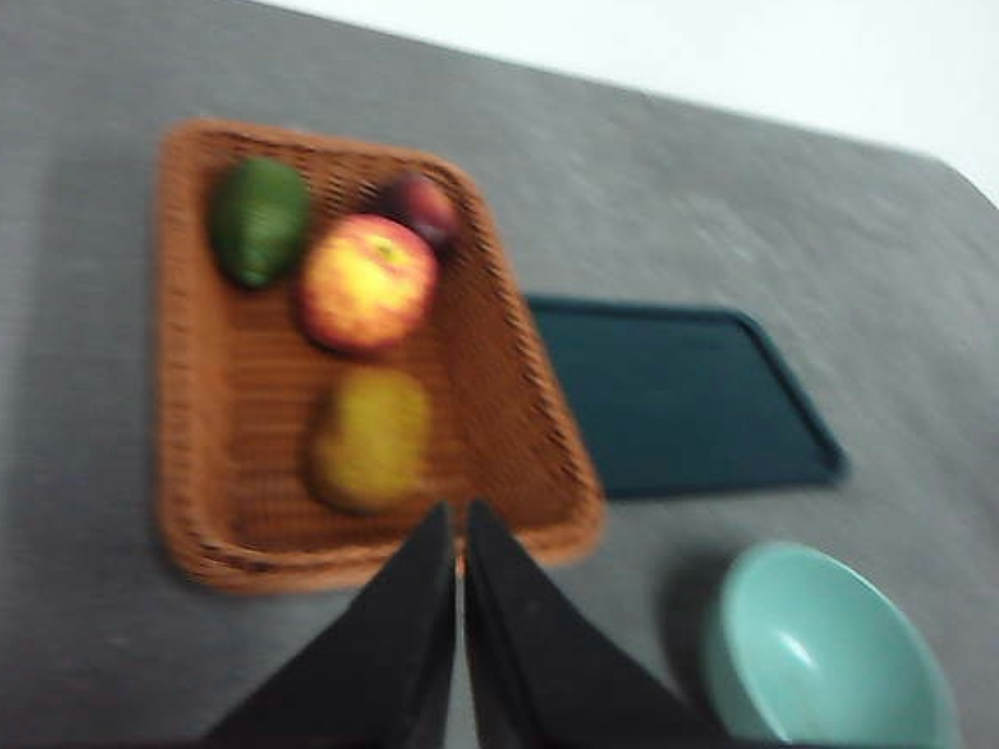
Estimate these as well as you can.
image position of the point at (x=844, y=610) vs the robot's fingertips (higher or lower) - Lower
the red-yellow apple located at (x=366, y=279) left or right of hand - Left
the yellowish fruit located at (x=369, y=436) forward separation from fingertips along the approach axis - 20.8 centimeters
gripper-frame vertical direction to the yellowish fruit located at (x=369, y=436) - Down
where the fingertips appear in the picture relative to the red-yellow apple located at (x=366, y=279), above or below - Below
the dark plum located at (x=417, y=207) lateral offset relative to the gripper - Left 2.6 centimeters
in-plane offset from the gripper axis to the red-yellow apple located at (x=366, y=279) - Left 4.9 centimeters / down 4.1 centimeters
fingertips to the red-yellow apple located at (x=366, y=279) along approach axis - 27.7 centimeters
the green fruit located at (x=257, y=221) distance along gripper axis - 30.9 centimeters
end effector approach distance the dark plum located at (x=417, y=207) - 34.8 centimeters
